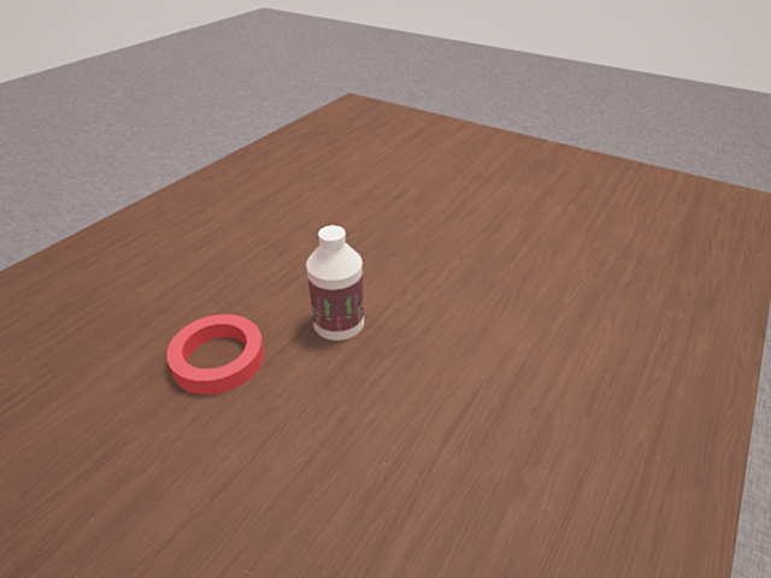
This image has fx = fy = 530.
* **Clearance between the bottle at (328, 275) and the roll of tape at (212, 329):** 7.0 centimetres
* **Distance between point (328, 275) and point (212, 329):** 17.5 centimetres
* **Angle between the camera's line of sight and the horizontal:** 40 degrees
